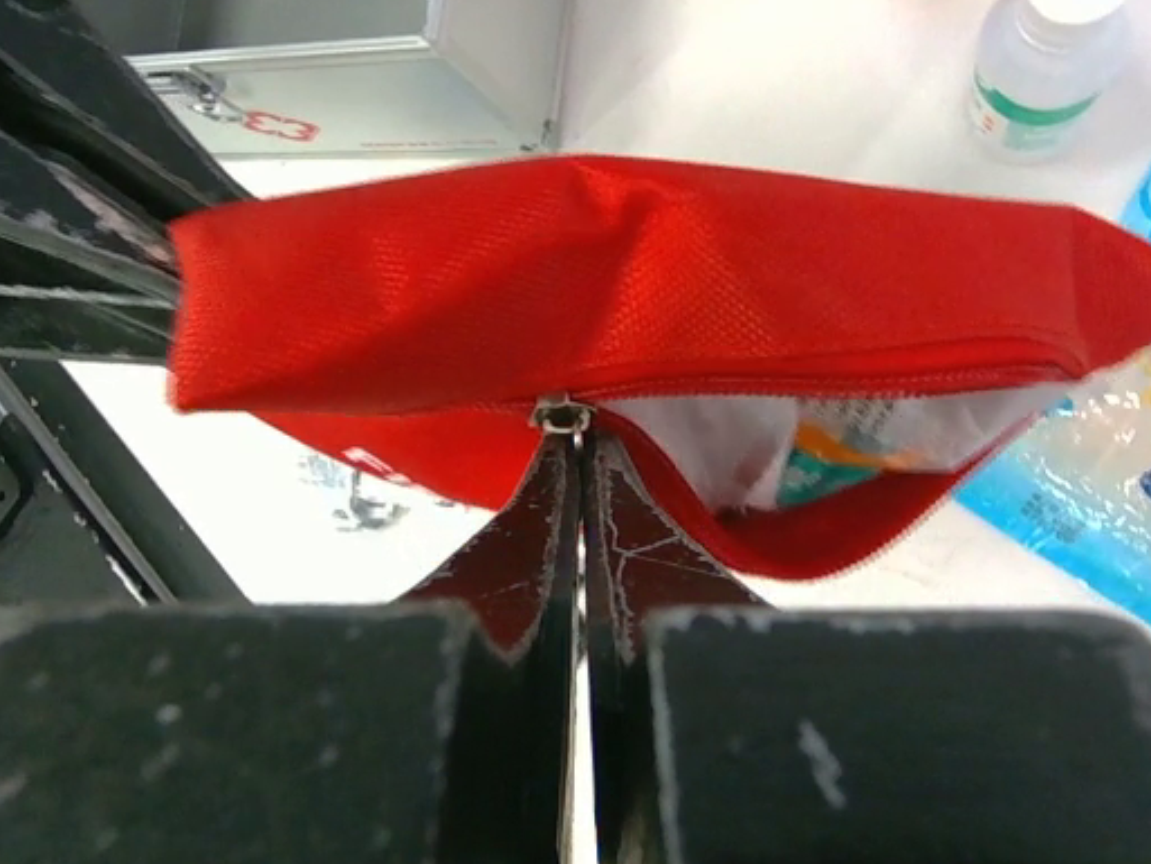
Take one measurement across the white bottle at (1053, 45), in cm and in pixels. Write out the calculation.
True size ~ 4.5 cm
Opposite edges: (994, 4), (1108, 84)
Apparent size = sqrt((1108 - 994)**2 + (84 - 4)**2) = 139 px
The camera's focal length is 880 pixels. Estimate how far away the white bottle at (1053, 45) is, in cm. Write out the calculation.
Distance from the camera = focal length * true size / apparent size = 880 * 4.5 / 139 = 28.5 cm
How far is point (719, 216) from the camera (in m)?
0.119
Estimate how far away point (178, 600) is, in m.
0.455
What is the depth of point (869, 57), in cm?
37.3
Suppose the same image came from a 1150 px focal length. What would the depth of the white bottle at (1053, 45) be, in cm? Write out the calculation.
Distance from the camera = focal length * true size / apparent size = 1150 * 4.5 / 139 = 37.2 cm
